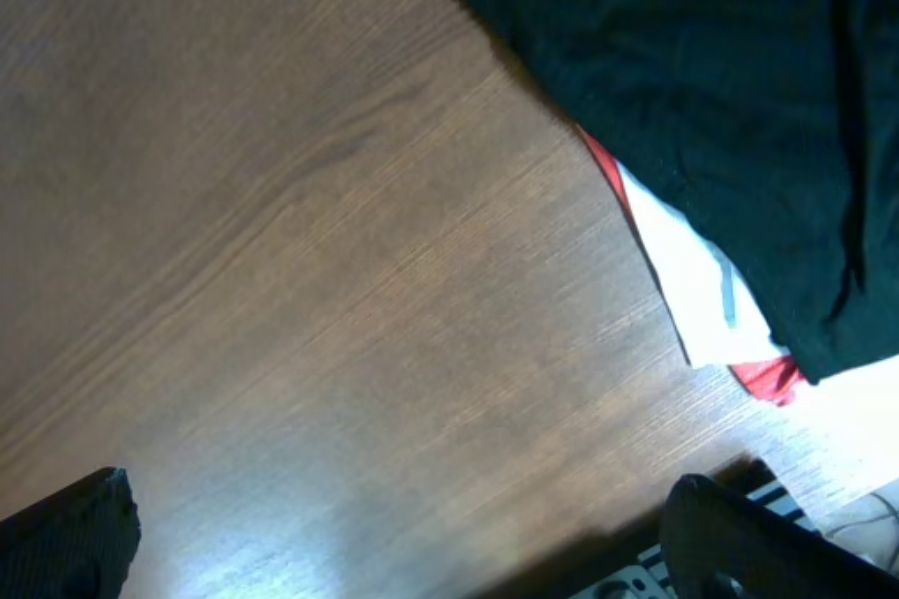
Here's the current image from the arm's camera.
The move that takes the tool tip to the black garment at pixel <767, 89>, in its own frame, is 7.3 in to the right, 1.8 in up and 9.3 in forward.
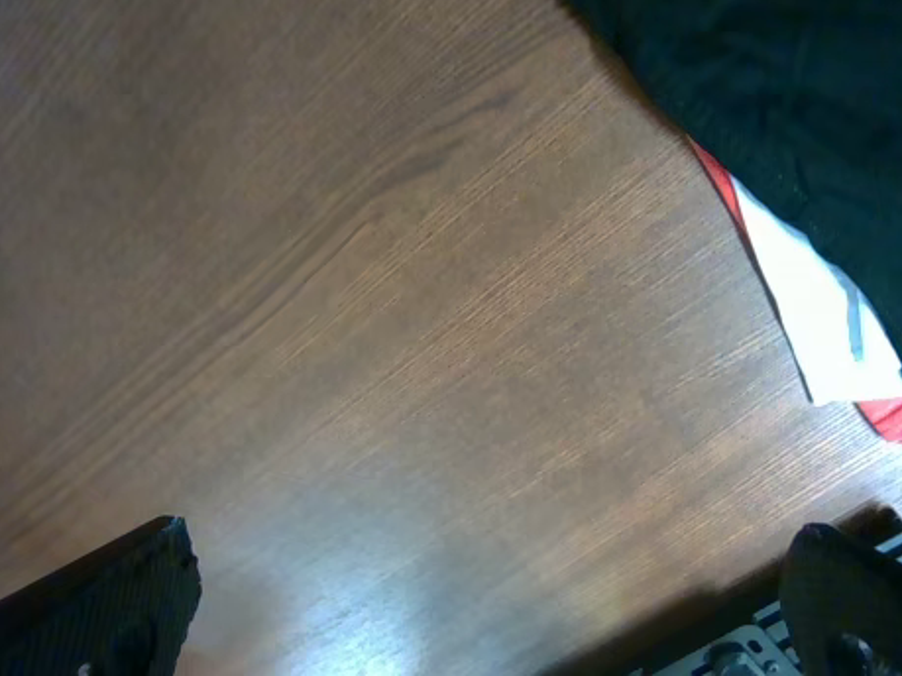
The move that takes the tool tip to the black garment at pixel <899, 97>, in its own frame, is 7.3 in to the right, 1.7 in up and 9.3 in forward.
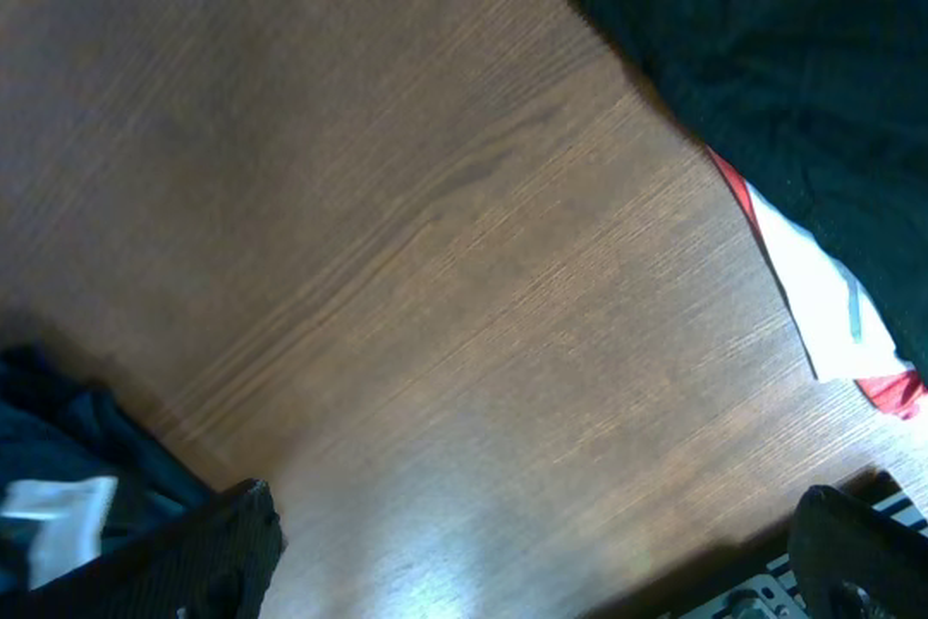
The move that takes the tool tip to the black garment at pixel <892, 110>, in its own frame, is 7.3 in to the right, 1.8 in up and 9.3 in forward.
